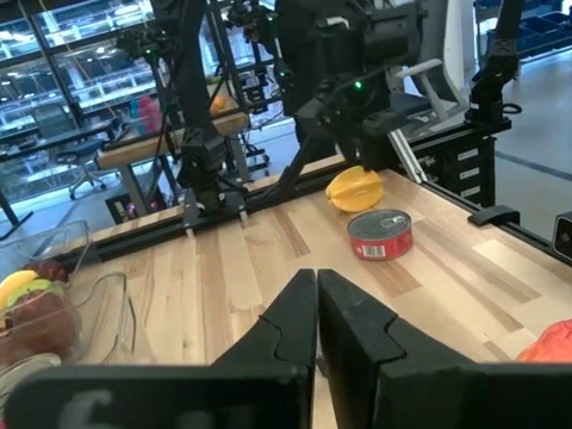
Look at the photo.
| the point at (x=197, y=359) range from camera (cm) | 42 |
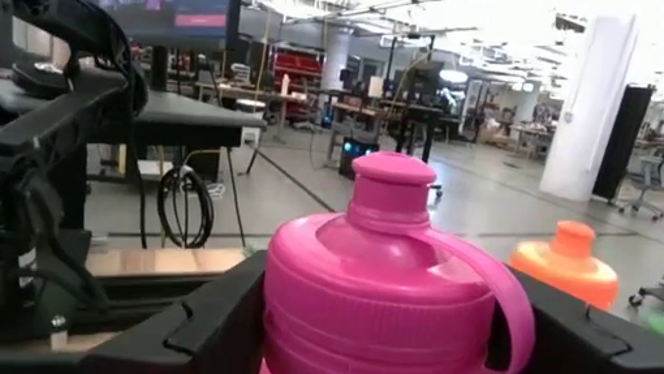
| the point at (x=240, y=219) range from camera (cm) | 312 |
